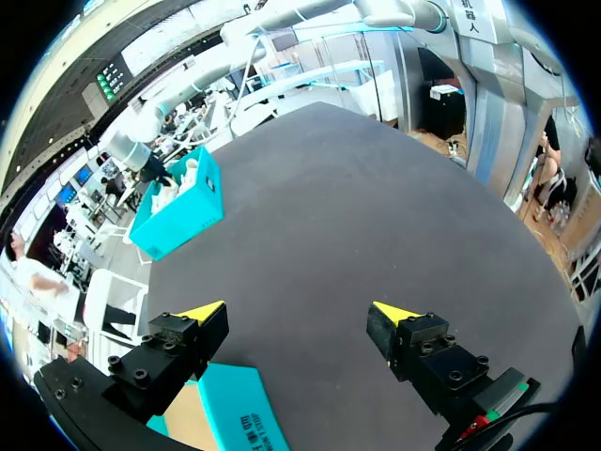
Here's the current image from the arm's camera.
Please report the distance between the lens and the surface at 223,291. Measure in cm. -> Maybe 39.2 cm.
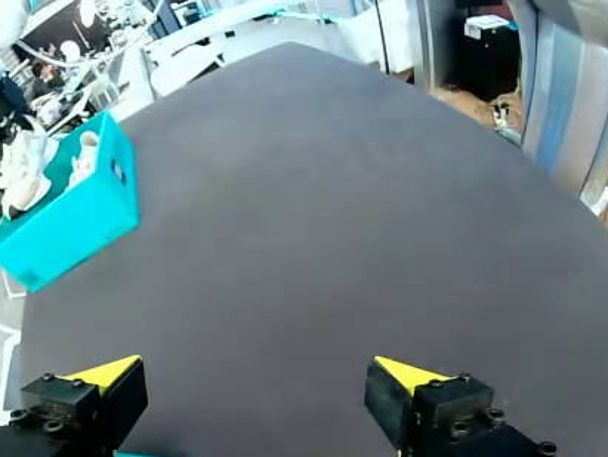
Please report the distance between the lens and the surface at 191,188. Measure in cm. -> Maybe 54.6 cm.
